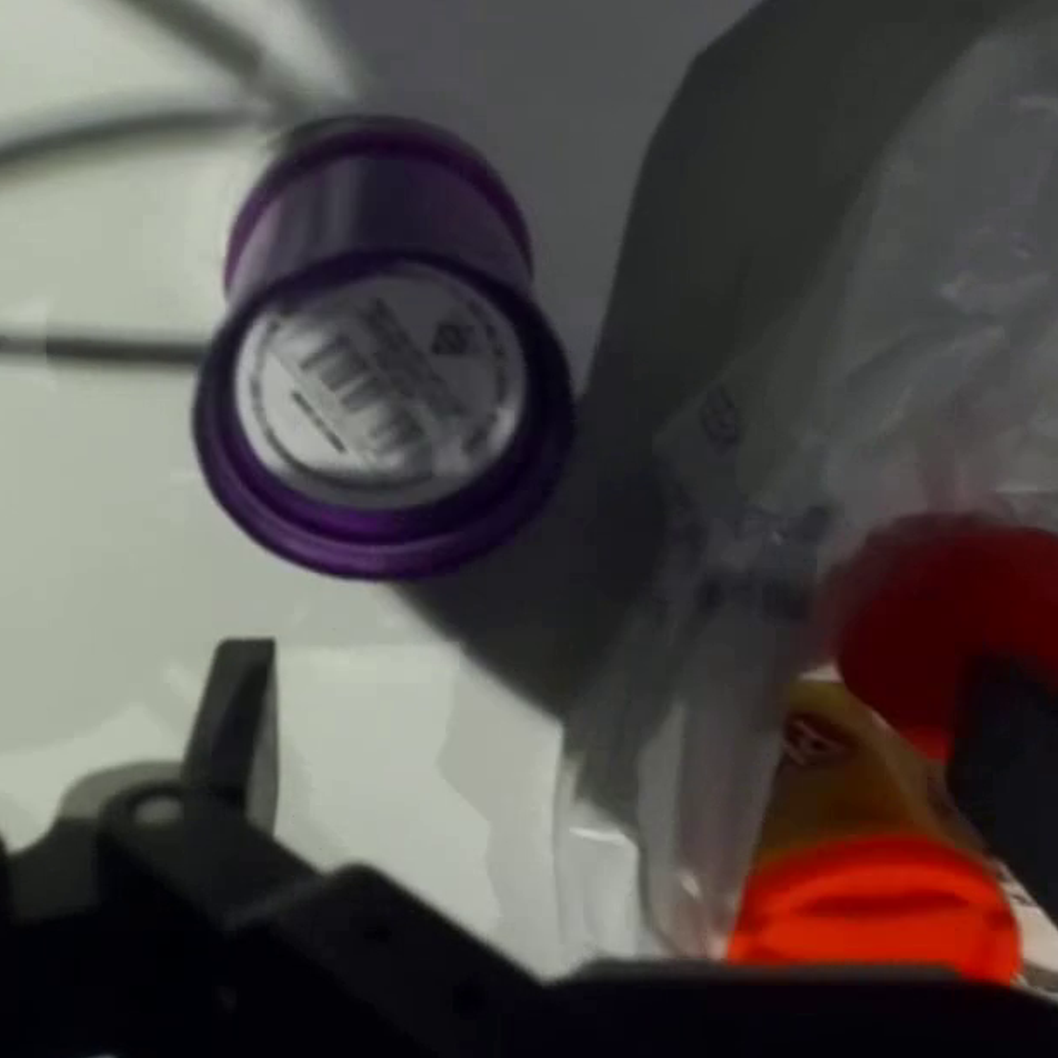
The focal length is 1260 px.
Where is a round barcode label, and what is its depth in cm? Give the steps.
Position in the image: (381, 389)
Edge pixels: (248, 435), (521, 352)
Size in pixels = sqrt((521 - 248)^2 + (435 - 352)^2) = 285 px
Physical size: about 3.5 cm
Distance = focal length * physical size / size in pixels = 1260 * 3.5 / 285 = 15.5 cm
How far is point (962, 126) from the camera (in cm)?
16.5
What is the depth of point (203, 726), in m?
0.132
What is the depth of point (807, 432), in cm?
18.1
